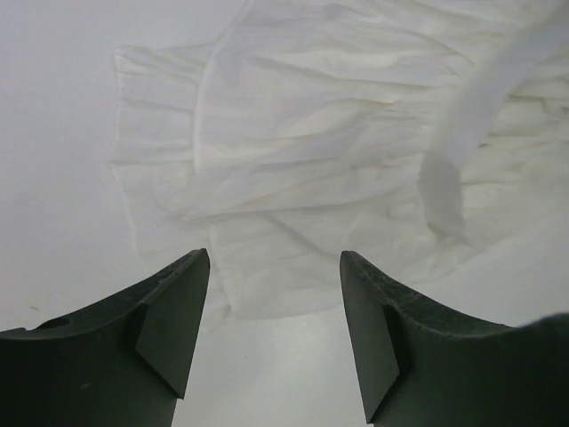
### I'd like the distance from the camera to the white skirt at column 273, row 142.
roughly 302 mm

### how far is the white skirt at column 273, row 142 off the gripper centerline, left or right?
left: 5 mm

